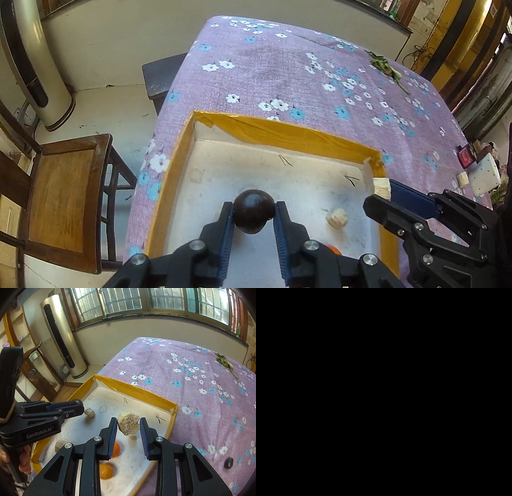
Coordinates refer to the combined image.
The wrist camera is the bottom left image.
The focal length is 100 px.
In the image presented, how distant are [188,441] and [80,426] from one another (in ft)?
0.80

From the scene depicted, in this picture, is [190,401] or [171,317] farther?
[171,317]

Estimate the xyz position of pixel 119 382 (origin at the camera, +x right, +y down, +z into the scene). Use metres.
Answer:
(-0.017, -0.028, 0.229)

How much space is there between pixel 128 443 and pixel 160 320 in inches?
46.20

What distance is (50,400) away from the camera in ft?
2.26

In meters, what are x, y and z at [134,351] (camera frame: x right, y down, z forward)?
(0.032, -0.195, 0.407)

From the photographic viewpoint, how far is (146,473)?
121mm

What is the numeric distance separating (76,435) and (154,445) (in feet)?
0.65

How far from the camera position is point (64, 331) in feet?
3.60

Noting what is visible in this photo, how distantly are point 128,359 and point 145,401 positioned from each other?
0.701 ft

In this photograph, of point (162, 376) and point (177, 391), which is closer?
point (177, 391)

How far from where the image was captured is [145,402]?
8.74 inches

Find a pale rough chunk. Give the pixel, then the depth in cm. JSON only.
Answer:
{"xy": [128, 424], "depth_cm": 11.8}

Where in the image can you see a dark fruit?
[228,463]

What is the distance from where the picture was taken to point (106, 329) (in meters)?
1.17

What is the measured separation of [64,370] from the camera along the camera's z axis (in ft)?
5.56

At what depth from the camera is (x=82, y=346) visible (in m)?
1.59

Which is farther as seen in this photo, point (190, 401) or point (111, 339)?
point (111, 339)

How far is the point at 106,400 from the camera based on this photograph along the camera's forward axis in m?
0.25
